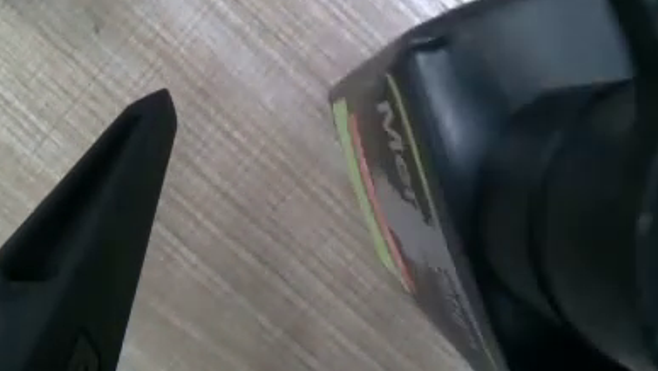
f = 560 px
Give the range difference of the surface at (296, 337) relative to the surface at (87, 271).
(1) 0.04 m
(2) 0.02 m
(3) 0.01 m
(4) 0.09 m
4

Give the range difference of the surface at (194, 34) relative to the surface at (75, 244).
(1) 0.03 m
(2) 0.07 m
2

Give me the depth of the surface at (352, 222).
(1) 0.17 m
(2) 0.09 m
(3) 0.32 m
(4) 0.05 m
1

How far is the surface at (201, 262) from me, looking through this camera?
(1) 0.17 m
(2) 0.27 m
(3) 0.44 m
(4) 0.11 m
1

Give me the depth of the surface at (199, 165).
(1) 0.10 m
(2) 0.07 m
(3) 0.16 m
3

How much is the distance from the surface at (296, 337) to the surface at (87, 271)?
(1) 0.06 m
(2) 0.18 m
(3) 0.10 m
3

